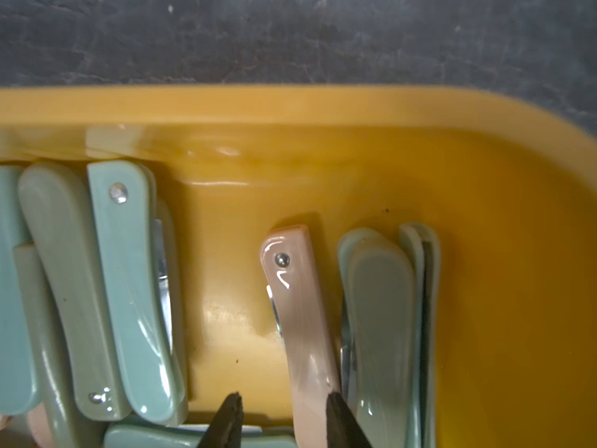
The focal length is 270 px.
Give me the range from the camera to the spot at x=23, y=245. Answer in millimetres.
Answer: 95 millimetres
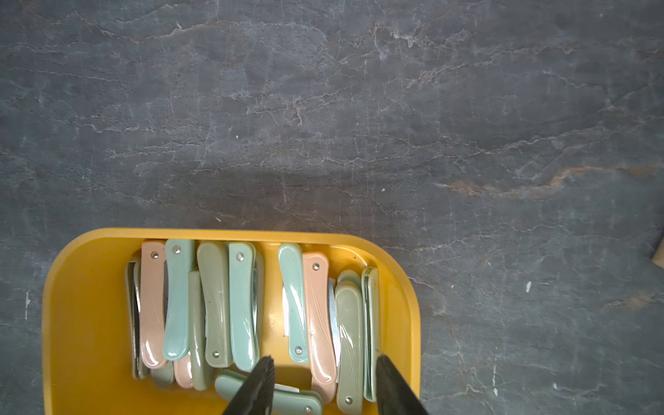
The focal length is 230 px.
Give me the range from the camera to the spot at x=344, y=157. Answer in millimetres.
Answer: 204 millimetres
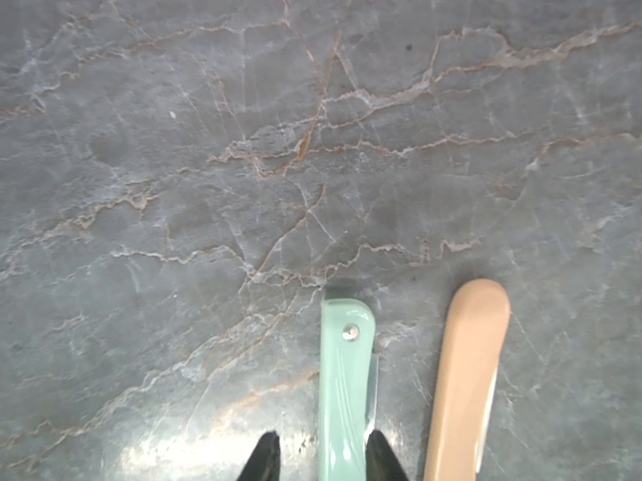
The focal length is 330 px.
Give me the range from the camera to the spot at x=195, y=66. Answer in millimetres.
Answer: 125 millimetres
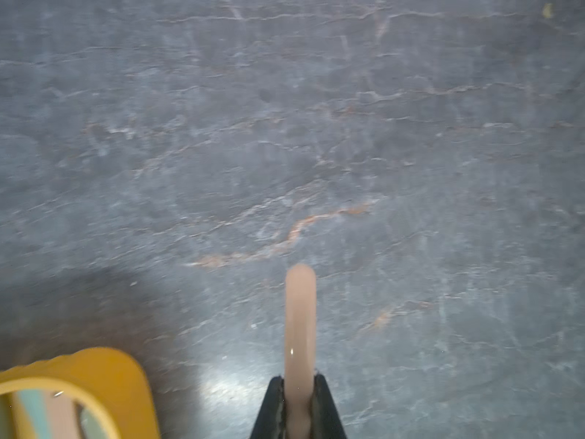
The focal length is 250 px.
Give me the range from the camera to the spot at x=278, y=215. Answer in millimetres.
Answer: 224 millimetres
